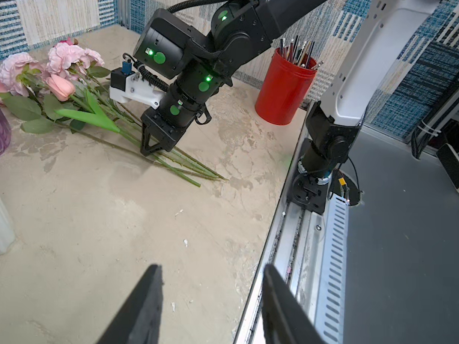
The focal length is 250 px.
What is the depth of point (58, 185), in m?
0.406
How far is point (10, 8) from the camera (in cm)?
62.5
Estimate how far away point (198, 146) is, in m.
0.542
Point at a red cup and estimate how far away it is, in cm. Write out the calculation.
Position in the image: (287, 82)
Endpoints: (266, 120), (294, 64)
Size in pixels = √((294 - 266)² + (120 - 64)²) = 63 px
Physical size ≈ 15.1 cm
Distance = focal length × physical size / size in pixels = 250 × 15.1 / 63 = 59.9 cm
